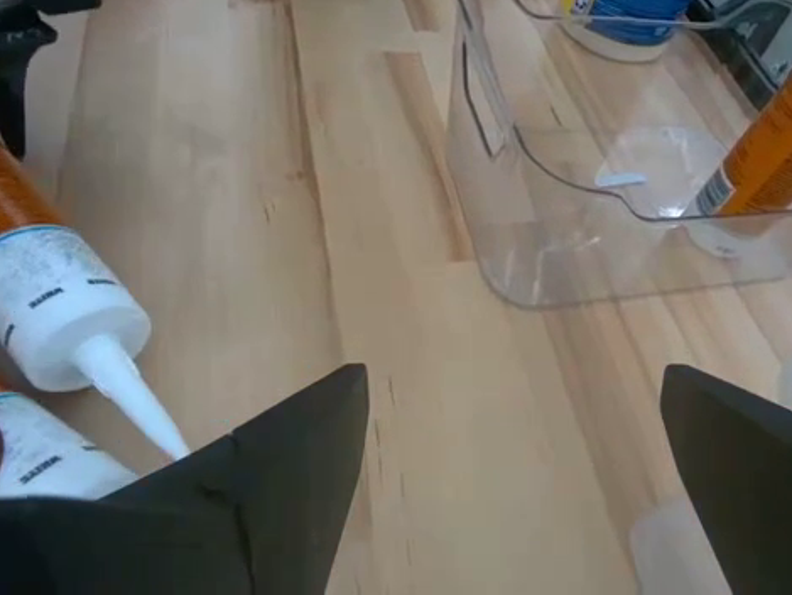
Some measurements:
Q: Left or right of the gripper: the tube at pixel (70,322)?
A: Left.
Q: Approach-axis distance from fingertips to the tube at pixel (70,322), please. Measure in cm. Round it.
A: Approx. 9cm.
